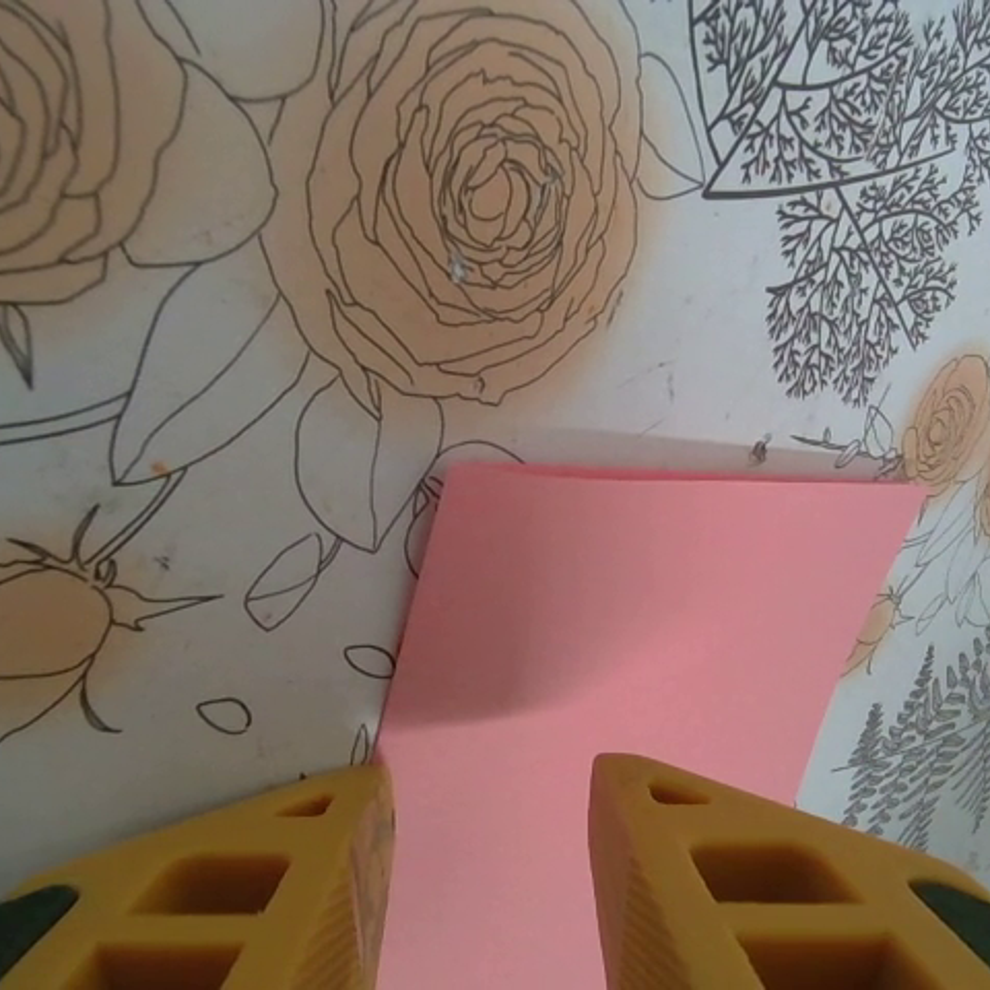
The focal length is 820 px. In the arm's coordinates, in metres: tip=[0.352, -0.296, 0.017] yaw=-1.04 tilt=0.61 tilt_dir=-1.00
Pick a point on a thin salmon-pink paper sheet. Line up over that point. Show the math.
Thin salmon-pink paper sheet: at (667, 617)
Where the gripper would land: (459, 767)
Gap right in the picture ≈ 0.032 m
Gap up in the picture ≈ 0.010 m
Picture right, in the arm's axes = (cos(yaw), sin(yaw)) = (cos(-1.04), sin(-1.04)) = (0.506, -0.862)
Picture up, in the arm's axes = (-sin(yaw), cos(yaw)) = (0.862, 0.506)
Move = gap right · picture right + gap up · picture up = 0.032 · (0.506, -0.862) + 0.010 · (0.862, 0.506) = (0.025, -0.023) m
Target = tip + move = (0.352, -0.296) + (0.025, -0.023) = (0.377, -0.319) m
Distance to move = √(0.025² + (-0.023)²) = 0.034 m
Already lined up (within 0.02 m)? 0.034 ≥ 0.02, so no
